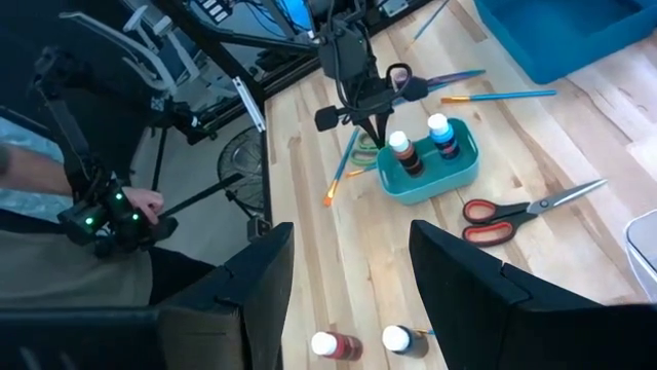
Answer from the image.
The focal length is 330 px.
Operator: Can you tell me which is farther away, the spot at (642, 146) or the spot at (176, 328)? Answer in a sentence.
Robot: The spot at (642, 146) lies farther out.
Operator: How far away does the spot at (576, 64) sit from the point where this was shot? Roughly is fine. Answer in a sentence.
Robot: The depth is 52 centimetres.
Operator: Can you tell how far the spot at (600, 156) is from the camera? Roughly is fine. Tell me briefly.
Robot: Looks like 46 centimetres.
Operator: how far away is the spot at (476, 254) from the camera in this shot
Roughly is fine. Tell me briefly.
Robot: Maybe 8 centimetres.
Operator: Check whether the distance from the camera to the spot at (534, 282) exceeds 4 centimetres. Answer yes or no.
Robot: yes
Operator: Please report the distance between the lens and the spot at (435, 289). Roughly is fine. Tell me briefly.
Robot: About 9 centimetres.
Operator: how far the spot at (476, 254) from the spot at (642, 146)
Roughly is fine. Answer in a sentence.
Robot: They're about 53 centimetres apart.
Operator: What's the length of the vector from the spot at (176, 328) to the spot at (576, 64)? Roughly is fine. Tell me briefly.
Robot: About 66 centimetres apart.
